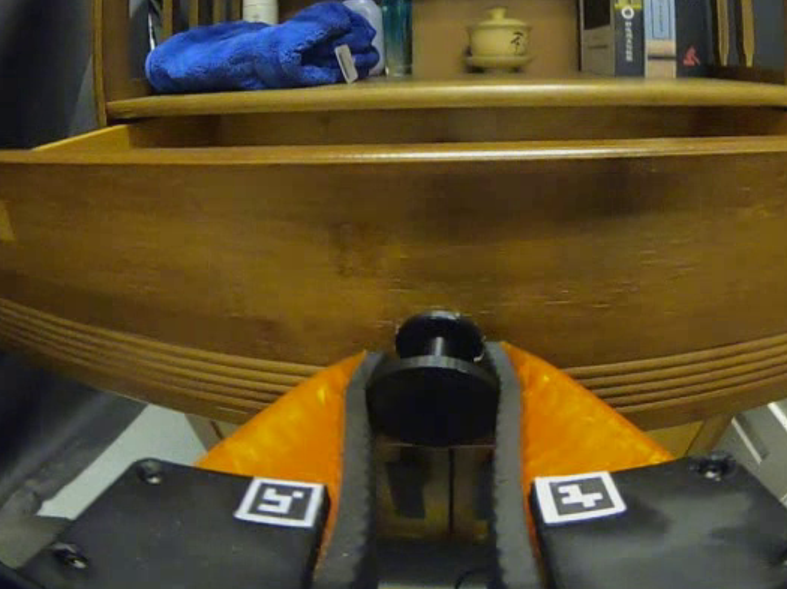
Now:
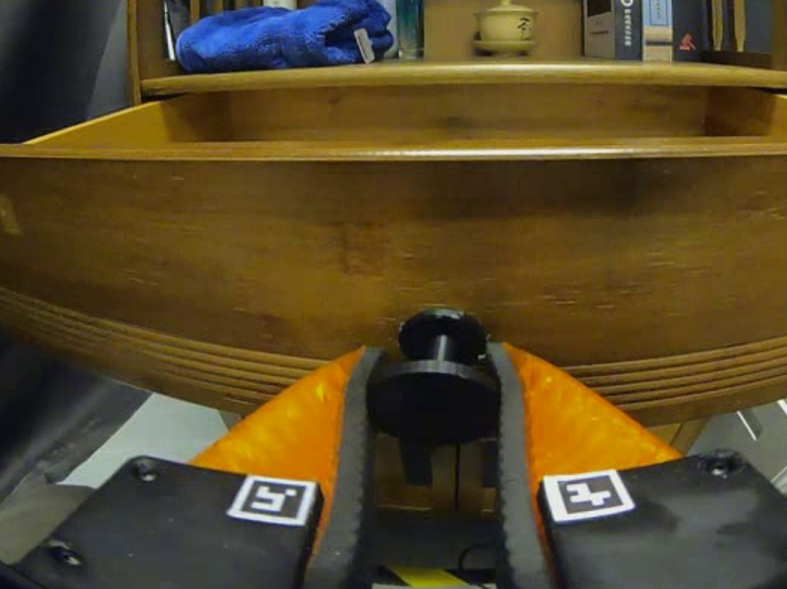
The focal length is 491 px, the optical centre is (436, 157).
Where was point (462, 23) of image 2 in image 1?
[452, 38]
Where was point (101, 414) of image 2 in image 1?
[86, 435]
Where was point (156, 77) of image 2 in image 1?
[122, 98]
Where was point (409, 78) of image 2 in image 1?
[394, 100]
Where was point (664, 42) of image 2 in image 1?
[667, 57]
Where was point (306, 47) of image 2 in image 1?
[281, 66]
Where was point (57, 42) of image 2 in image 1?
[38, 57]
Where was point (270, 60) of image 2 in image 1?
[243, 80]
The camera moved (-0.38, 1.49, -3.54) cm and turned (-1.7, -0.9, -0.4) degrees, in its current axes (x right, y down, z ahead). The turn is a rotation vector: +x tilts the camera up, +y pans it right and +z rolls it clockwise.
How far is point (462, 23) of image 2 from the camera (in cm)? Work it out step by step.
Match in image 1: (452, 38)
Lens distortion: too large to triangulate
Depth: about 71.9 cm
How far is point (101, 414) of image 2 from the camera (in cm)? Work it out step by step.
Match in image 1: (86, 435)
Lens distortion: too large to triangulate
Depth: about 82.6 cm
